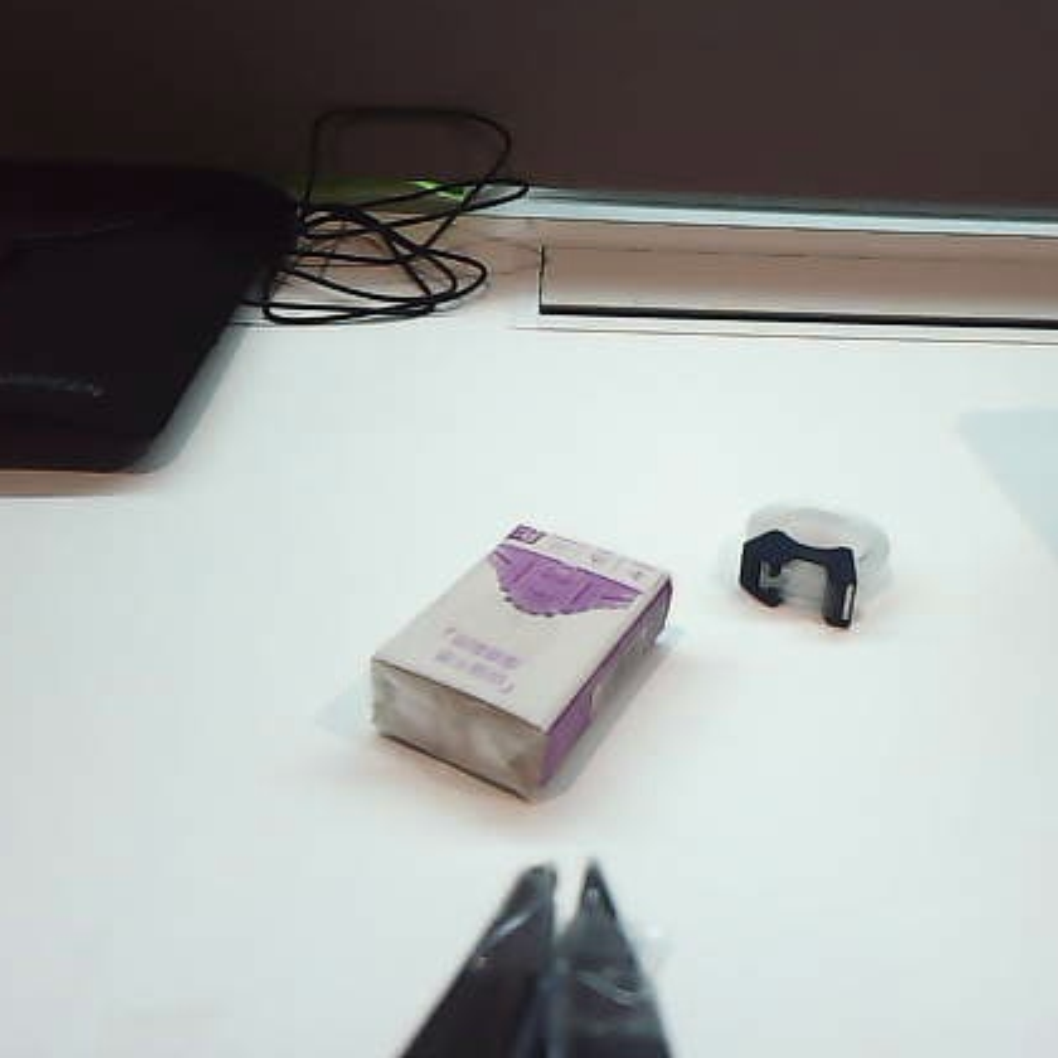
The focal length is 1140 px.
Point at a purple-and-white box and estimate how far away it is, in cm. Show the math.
Pixel: (525, 656)
Opposite edges: (427, 610), (620, 697)
Size in the image = √((620 - 427)² + (697 - 610)²) = 212 px
Physical size ≈ 5.8 cm
Depth = focal length × physical size / size in the image = 1140 × 5.8 / 212 = 31.2 cm
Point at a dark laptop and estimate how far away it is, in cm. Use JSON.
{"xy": [26, 303], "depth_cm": 46.7}
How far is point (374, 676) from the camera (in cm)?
29.7
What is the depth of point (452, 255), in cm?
59.1
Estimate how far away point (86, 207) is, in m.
0.57
